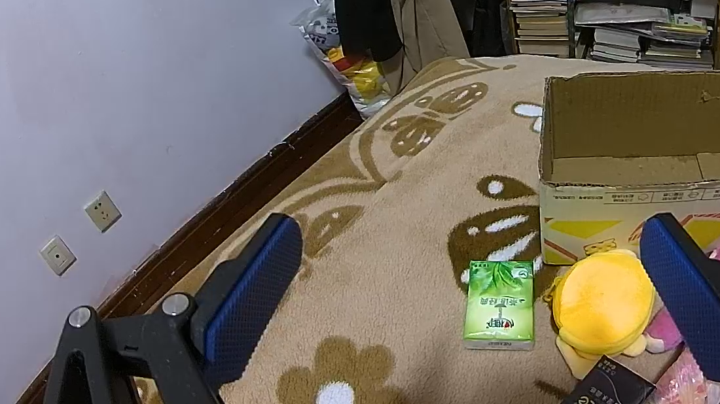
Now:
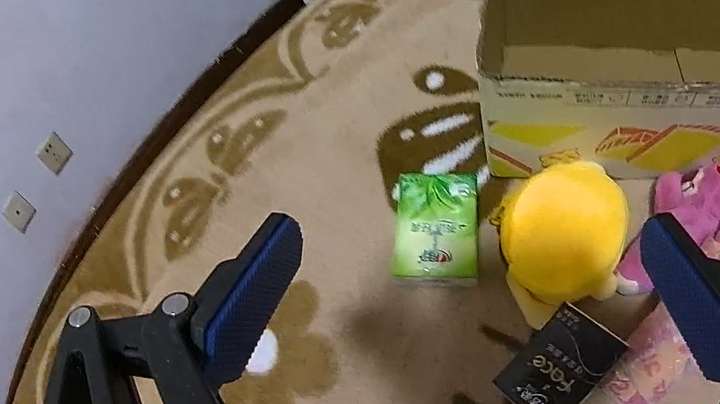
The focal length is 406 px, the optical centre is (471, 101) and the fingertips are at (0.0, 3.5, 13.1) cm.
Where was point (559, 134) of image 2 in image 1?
[600, 228]
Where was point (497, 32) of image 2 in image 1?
[549, 148]
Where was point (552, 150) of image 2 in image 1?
[594, 241]
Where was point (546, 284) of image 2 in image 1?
[588, 341]
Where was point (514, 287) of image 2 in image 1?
[562, 348]
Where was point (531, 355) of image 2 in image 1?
[576, 397]
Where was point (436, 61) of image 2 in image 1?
[496, 171]
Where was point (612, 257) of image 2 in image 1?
[641, 321]
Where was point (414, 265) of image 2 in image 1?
[482, 330]
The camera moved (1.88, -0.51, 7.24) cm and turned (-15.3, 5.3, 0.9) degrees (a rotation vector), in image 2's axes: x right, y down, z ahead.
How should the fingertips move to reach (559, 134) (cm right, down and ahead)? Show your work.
In image 1: (600, 228)
Lens distortion: too large to triangulate
Depth by eye ≈ 24.3 cm
Right of the camera ≈ 5.4 cm
Down from the camera ≈ 2.1 cm
From the fingertips = (right, down, depth) − fingertips = (5.4, 2.1, 24.3) − (0.0, 3.5, 13.1) = (5.4, -1.4, 11.2) cm
Between the fingers? no
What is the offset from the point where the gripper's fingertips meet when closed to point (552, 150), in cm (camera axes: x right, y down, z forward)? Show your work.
In image 1: (594, 241)
Lens distortion: too large to triangulate
Depth by eye ≈ 25.9 cm
Right of the camera ≈ 5.3 cm
Down from the camera ≈ 3.2 cm
From the fingertips = (right, down, depth) − fingertips = (5.3, 3.2, 25.9) − (0.0, 3.5, 13.1) = (5.3, -0.3, 12.8) cm
Between the fingers? no
